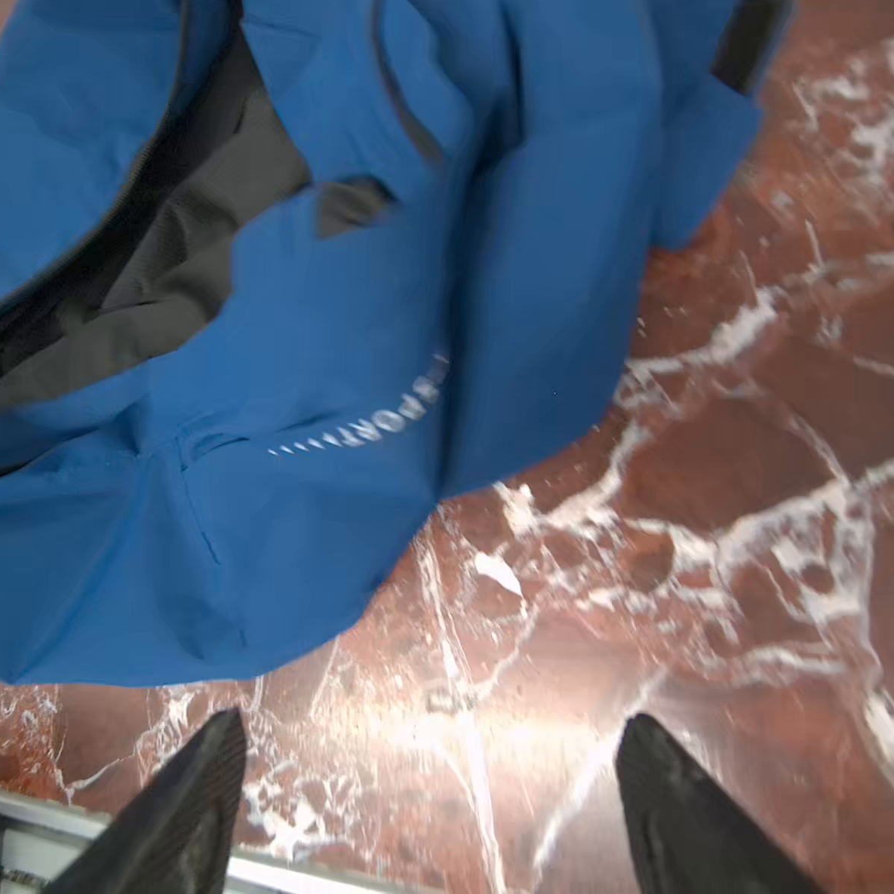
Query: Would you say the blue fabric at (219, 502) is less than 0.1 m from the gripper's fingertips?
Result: No
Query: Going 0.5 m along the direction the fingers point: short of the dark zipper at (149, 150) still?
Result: No
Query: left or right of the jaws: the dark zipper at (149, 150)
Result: Left
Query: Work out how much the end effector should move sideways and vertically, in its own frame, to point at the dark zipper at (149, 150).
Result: 0.158 m to the left; 0.098 m up
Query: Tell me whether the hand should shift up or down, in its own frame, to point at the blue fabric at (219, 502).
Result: Down
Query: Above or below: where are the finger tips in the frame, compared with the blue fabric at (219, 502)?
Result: Below
